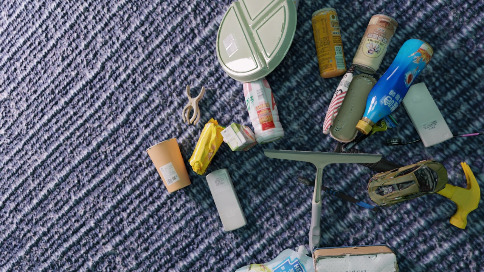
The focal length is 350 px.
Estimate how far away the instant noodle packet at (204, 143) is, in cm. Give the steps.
Edges: (218, 124), (193, 171)
Physical size ≈ 12.7 cm
Size in the image = √((218 - 193)² + (171 - 124)²) = 53 px
Depth = focal length × physical size / size in the image = 350 × 12.7 / 53 = 83.9 cm
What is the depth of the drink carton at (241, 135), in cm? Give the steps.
Edges: (221, 134), (254, 134)
Physical size ≈ 7.6 cm
Size in the image = 254 - 221 = 33 px
Depth = focal length × physical size / size in the image = 350 × 7.6 / 33 = 80.6 cm
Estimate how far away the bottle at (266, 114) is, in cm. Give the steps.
Edges: (254, 81), (272, 141)
Physical size ≈ 14.8 cm
Size in the image = √((272 - 254)² + (141 - 81)²) = 63 px
Depth = focal length × physical size / size in the image = 350 × 14.8 / 63 = 82.2 cm
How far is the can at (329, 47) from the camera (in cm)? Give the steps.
Edges: (323, 8), (333, 77)
Physical size ≈ 15.7 cm
Size in the image = √((333 - 323)² + (77 - 8)²) = 70 px
Depth = focal length × physical size / size in the image = 350 × 15.7 / 70 = 78.5 cm
